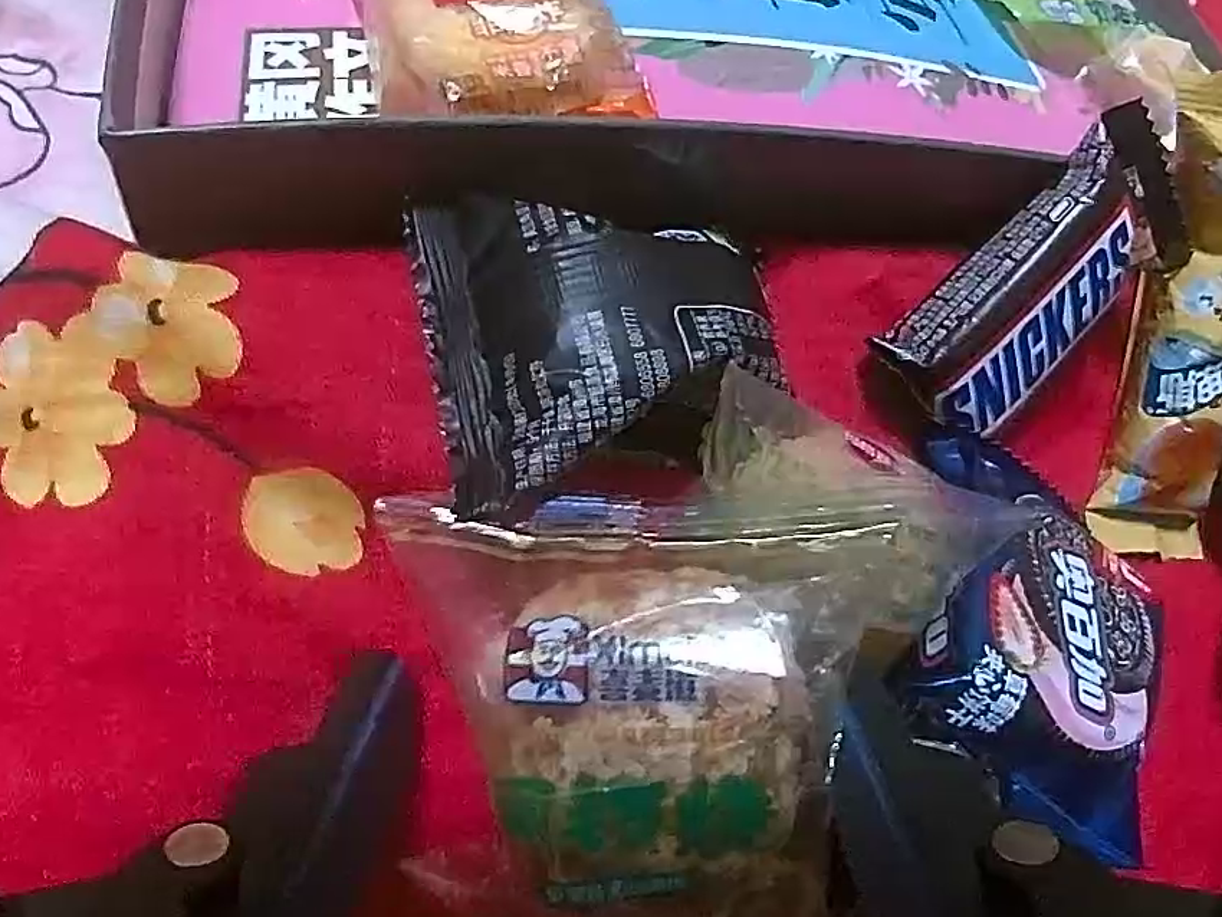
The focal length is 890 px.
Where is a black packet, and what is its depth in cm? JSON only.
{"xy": [570, 331], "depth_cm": 11.5}
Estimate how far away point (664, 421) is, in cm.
11.6
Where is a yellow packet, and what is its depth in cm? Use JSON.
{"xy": [1193, 337], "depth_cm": 16.0}
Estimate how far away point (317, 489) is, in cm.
12.1
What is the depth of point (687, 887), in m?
0.10
